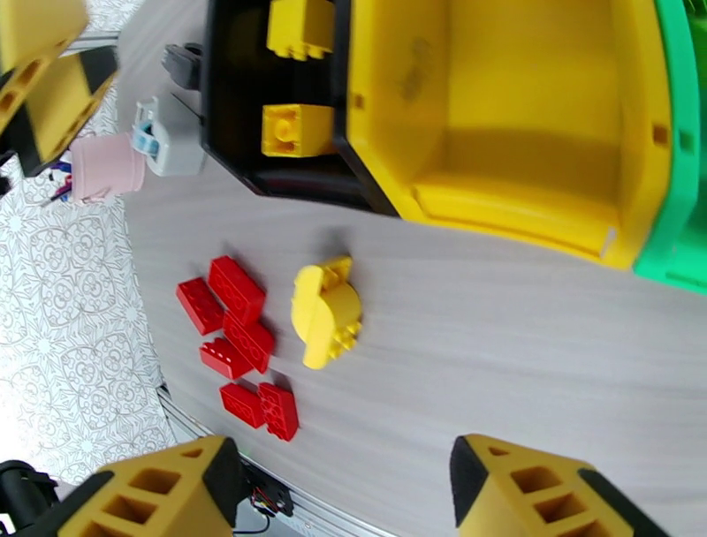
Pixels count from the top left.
Prompt: How far away from the viewer does pixel (565, 235) sit in centimetres? Roughly is fine. Tell me briefly.
Response: Approximately 14 cm.

Prompt: Guess how far pixel (449, 512) is from the lens. Give it in centimetres. Roughly is fine. Answer in a sentence.
Response: The camera is 27 cm from pixel (449, 512).

Prompt: Not the pixel distance, the real one: how far is pixel (565, 235) from pixel (232, 294) in centimetres? Roughly is fine. Answer in a sentence.
Response: They're about 28 cm apart.

Prompt: What distance separates pixel (361, 394) from the camera in centimetres? Roughly is fine. Tell me briefly.
Response: Estimated at 29 cm.

Prompt: Please tell me the depth of pixel (598, 430) as seen from the camera. Give it in centimetres. Roughly is fine. Answer in a sentence.
Response: Pixel (598, 430) sits about 18 cm away.

Prompt: Next: pixel (221, 508) or pixel (62, 439), which is closer to the camera? Tell me briefly.
Response: Pixel (221, 508), by the look of it.

Prompt: What is the distance between the camera and pixel (232, 294) in centimetres? Roughly is fine. Tell me briefly.
Response: Maybe 33 cm.

